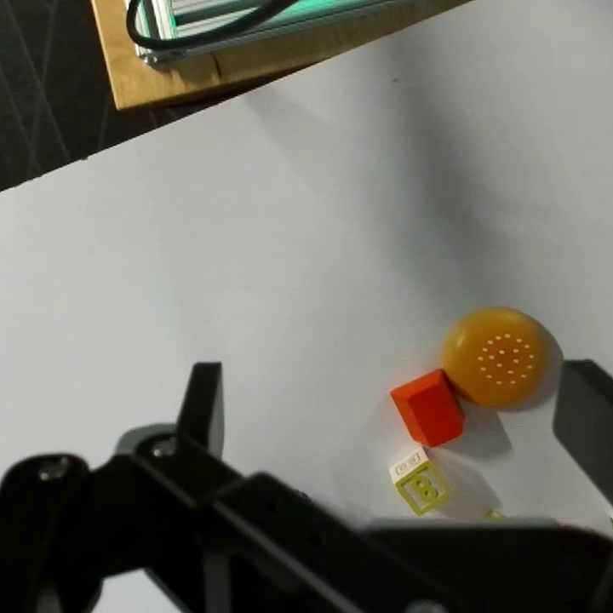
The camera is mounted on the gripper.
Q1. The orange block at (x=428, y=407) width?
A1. 3.8 cm

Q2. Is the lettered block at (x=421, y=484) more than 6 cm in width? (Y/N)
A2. N

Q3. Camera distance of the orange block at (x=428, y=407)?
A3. 42.5 cm

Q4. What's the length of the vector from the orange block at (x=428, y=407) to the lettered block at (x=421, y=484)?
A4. 5.6 cm

